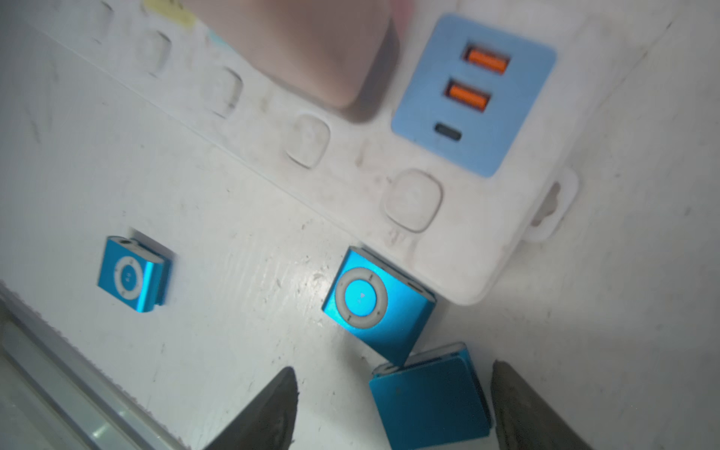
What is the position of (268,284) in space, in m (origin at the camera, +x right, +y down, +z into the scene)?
(-0.052, 0.024, 0.125)

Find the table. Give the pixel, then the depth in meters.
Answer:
[195,218], 0.138 meters

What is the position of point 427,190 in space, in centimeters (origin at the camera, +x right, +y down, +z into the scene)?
(1.6, -1.2, 7.6)

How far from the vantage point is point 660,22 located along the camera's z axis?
0.283 feet

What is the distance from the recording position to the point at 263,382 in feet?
0.410

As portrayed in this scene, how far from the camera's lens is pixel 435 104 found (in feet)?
0.247

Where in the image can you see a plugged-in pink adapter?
(311,51)

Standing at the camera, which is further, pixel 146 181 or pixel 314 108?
pixel 146 181

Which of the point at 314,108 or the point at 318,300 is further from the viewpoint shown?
the point at 318,300

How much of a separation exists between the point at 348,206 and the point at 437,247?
3.1 cm

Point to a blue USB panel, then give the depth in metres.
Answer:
(475, 93), 0.073 metres

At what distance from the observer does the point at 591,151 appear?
9.1 centimetres

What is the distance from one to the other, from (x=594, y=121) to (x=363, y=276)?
3.90 inches

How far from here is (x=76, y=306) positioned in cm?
16.5

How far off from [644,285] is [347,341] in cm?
11.2

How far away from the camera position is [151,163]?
0.149 m

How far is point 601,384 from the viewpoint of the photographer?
89mm

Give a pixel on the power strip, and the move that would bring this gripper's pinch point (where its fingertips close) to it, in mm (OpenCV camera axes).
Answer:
(459, 257), offset (25, -44, -21)

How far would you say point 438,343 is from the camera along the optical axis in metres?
0.103

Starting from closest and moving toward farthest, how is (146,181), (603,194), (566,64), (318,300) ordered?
1. (566,64)
2. (603,194)
3. (318,300)
4. (146,181)

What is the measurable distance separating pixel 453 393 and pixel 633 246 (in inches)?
3.09
